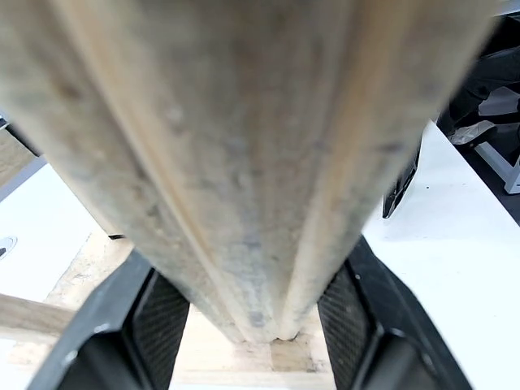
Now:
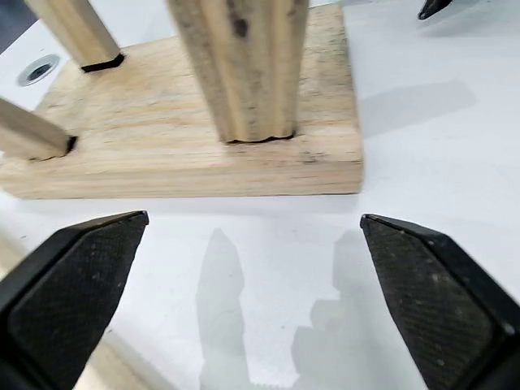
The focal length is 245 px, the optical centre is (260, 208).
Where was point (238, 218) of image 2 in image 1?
out of view
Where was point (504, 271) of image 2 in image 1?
out of view
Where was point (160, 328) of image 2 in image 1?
out of view
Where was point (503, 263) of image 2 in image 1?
out of view
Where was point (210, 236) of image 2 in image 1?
out of view
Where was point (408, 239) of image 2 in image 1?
on the gripper
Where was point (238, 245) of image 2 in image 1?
out of view
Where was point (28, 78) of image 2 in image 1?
out of view
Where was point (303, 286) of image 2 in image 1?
out of view
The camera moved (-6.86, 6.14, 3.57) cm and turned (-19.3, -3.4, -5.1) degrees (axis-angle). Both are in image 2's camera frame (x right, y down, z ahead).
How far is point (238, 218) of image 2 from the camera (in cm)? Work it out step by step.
Match in image 1: out of view, so can't triangulate
Depth ≈ 13.7 cm
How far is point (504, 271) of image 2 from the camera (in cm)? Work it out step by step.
Match in image 1: out of view, so can't triangulate
Depth ≈ 9.9 cm
